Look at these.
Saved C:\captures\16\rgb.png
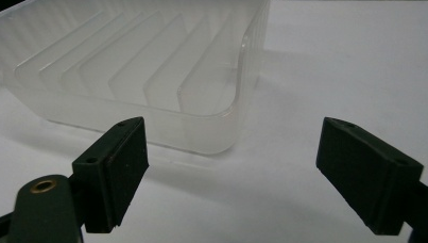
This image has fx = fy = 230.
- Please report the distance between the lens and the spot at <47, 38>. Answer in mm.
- about 239 millimetres
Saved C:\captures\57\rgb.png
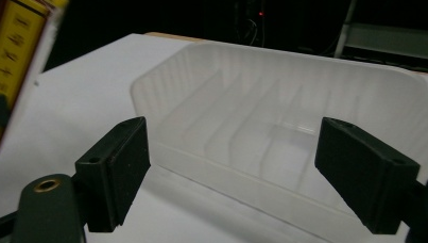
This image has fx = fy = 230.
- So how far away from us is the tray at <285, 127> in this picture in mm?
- about 277 millimetres
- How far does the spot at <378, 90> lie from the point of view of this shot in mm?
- about 218 millimetres
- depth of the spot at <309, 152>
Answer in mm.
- about 255 millimetres
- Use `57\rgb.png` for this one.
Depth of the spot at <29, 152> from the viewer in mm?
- about 284 millimetres
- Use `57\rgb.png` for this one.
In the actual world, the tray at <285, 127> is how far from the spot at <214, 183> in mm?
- about 118 millimetres
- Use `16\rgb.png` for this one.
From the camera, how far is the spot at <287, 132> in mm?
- about 195 millimetres
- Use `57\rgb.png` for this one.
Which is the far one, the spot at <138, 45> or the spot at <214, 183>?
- the spot at <138, 45>
